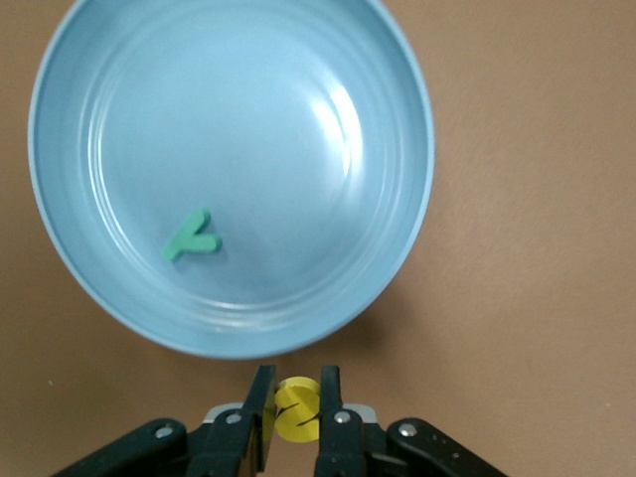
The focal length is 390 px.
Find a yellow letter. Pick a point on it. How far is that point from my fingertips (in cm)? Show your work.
Where the fingertips would meet: at (296, 388), depth: about 16.4 cm
Yellow letter: at (295, 407), depth: about 15.1 cm
Forward = object depth - fingertip depth = 15.1 - 16.4 = -1.3 cm
Right of the fingertips: about 0.0 cm
Down from the fingertips: about 0.3 cm
Straight-line distance = sqrt(forward^2 + right^2 + down^2) = sqrt((-1.3)^2 + 0.0^2 + 0.3^2) = 1.3 cm
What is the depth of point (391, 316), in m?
0.21
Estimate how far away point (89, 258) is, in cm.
20.2
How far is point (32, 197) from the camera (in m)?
0.22
